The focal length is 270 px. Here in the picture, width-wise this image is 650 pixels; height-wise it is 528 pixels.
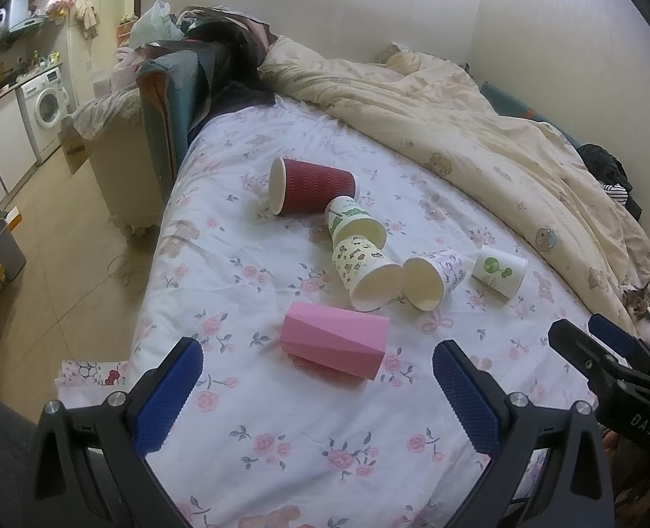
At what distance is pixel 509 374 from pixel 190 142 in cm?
69.5

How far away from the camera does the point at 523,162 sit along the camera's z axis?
58.6 cm

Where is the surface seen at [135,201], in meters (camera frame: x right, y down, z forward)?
(-0.645, -0.212, 0.746)

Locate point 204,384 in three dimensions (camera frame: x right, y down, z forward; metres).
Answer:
(-0.109, 0.110, 0.214)

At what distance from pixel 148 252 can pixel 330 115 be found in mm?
798

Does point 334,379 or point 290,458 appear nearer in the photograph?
point 290,458

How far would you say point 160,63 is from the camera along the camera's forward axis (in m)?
0.308

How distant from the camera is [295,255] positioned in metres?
0.353

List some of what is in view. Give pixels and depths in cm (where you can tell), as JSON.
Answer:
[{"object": "bed", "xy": [271, 443], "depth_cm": 19.3}, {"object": "yellow patterned cup", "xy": [366, 271], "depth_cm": 27.6}, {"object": "pink faceted cup", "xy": [334, 343], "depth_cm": 23.2}, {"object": "washing machine", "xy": [47, 105]}, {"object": "dark red ribbed cup", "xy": [310, 185], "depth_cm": 36.8}, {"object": "green-printed white cup", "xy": [353, 220], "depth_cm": 32.0}]

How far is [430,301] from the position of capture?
1.017 feet

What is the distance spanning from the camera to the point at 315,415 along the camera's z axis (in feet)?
0.729

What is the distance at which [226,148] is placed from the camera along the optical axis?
0.475m

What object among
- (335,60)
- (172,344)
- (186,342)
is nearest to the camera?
(186,342)

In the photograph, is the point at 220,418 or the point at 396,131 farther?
the point at 396,131

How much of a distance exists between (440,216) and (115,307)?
982mm

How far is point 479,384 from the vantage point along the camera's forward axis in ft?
0.243

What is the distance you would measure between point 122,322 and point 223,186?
0.647 meters

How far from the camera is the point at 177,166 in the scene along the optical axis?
468 millimetres
